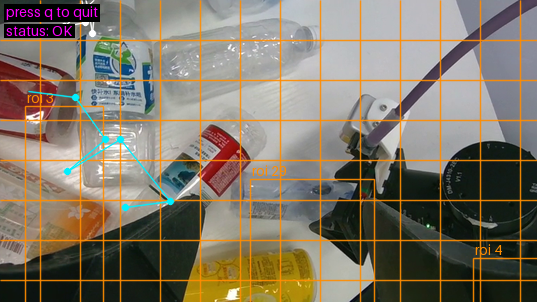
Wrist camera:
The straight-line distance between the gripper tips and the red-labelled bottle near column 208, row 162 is 18.0 centimeters.
